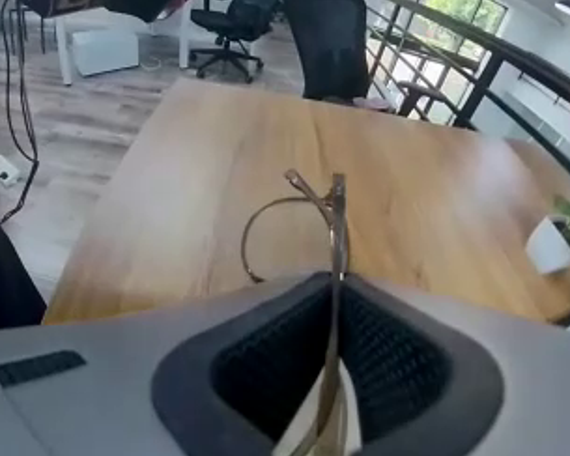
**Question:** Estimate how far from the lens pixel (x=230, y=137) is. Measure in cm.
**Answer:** 40.2 centimetres

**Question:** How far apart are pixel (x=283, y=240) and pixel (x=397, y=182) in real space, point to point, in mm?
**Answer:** 208 millimetres

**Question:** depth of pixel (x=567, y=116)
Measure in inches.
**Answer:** 147.4 inches

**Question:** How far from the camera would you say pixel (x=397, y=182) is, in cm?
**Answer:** 40.1 centimetres

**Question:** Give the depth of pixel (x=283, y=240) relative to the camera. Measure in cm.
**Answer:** 31.1 centimetres

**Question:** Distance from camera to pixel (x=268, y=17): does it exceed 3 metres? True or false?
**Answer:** false

